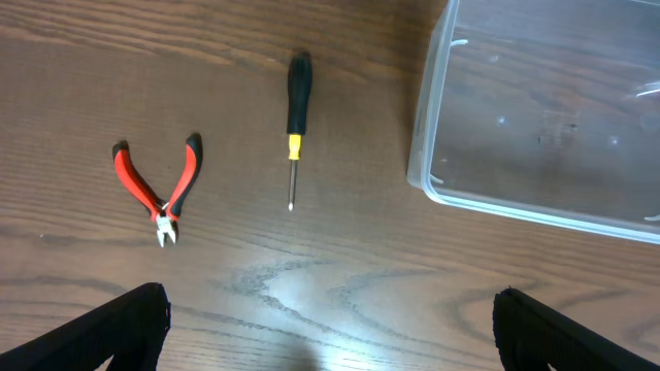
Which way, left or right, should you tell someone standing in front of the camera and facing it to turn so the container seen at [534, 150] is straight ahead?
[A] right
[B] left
B

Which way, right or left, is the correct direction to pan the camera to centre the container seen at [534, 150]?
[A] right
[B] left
A

